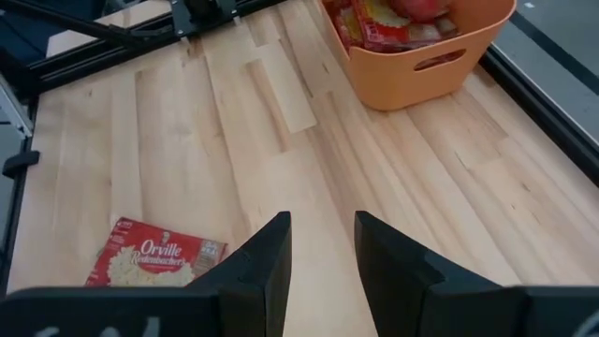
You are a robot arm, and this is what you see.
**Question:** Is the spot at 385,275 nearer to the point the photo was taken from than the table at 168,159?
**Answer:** yes

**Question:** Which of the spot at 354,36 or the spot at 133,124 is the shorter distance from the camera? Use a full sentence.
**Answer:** Of the spot at 354,36 and the spot at 133,124, the one in front from the camera's view is the spot at 354,36.

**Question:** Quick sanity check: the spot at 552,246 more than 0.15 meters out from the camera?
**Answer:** yes

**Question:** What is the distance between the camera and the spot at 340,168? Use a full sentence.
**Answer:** The camera sees the spot at 340,168 at a depth of 0.398 meters.

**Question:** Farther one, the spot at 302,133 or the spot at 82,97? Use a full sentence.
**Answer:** Between the spot at 302,133 and the spot at 82,97, the greater distance from the camera belongs to the spot at 82,97.

